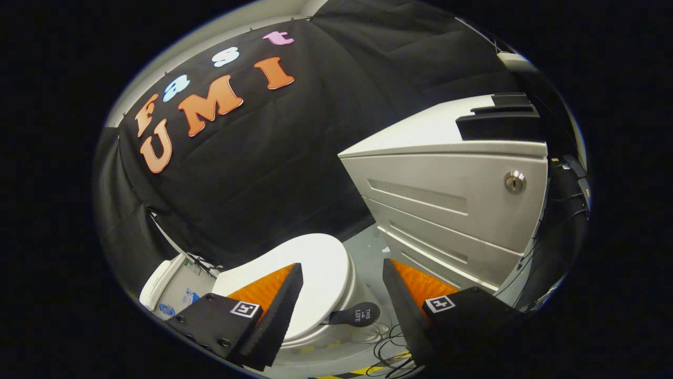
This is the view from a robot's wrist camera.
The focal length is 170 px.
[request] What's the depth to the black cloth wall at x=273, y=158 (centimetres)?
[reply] 90.6 centimeters
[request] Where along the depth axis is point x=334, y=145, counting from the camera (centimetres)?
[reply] 100.3 centimeters
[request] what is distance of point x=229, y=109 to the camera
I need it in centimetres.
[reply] 71.2 centimeters
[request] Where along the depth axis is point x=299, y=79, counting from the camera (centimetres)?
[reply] 79.2 centimeters
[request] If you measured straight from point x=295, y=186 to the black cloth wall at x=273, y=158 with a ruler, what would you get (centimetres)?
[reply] 23.6 centimeters
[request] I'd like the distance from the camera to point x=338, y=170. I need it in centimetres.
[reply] 106.0 centimeters
